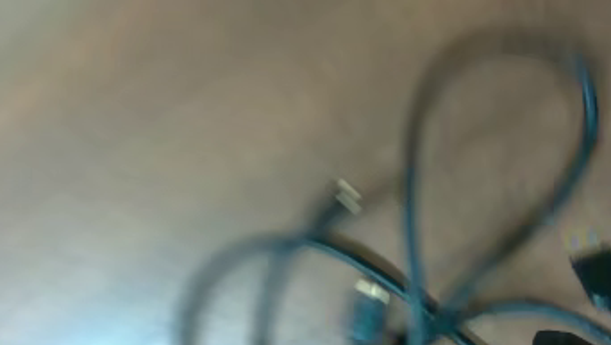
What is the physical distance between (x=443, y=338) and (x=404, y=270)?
3.5 cm

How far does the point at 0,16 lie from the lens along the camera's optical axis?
378 mm

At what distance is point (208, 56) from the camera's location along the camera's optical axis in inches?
13.96

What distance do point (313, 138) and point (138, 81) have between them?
0.13 meters

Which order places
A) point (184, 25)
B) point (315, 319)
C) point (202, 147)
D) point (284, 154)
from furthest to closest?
1. point (184, 25)
2. point (202, 147)
3. point (284, 154)
4. point (315, 319)

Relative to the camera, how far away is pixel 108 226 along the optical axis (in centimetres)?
36.0

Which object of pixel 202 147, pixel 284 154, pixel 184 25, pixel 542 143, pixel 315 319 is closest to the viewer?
pixel 542 143

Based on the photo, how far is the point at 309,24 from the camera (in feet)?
1.09

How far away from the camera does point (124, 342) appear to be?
339 millimetres

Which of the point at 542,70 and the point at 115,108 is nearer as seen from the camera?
the point at 542,70

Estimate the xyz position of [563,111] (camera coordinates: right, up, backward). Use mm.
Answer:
(118, 28, -274)

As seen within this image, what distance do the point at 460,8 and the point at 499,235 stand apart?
11.6 centimetres

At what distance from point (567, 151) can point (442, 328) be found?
0.325 ft

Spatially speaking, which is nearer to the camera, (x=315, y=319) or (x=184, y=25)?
(x=315, y=319)

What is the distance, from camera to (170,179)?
1.143ft

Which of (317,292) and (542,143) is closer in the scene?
(542,143)

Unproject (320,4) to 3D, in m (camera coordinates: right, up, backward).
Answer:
(0.008, 0.097, -0.331)

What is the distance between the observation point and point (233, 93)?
0.34 meters

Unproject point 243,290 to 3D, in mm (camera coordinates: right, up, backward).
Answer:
(-34, -64, -317)

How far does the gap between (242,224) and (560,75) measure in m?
0.18

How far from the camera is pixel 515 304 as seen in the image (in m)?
0.27

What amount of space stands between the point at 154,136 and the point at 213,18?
83mm

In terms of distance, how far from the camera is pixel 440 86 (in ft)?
0.97
